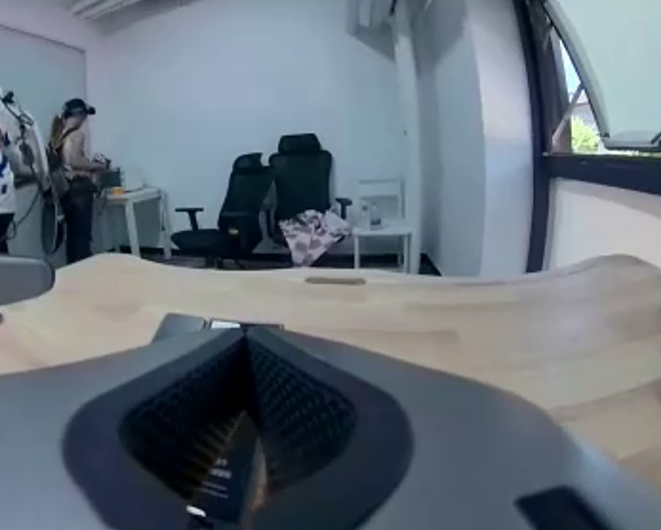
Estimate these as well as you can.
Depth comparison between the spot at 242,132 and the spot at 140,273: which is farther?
spot at 242,132

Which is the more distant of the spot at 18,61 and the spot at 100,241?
spot at 100,241

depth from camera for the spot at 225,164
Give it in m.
2.38

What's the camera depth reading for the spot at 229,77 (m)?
2.09

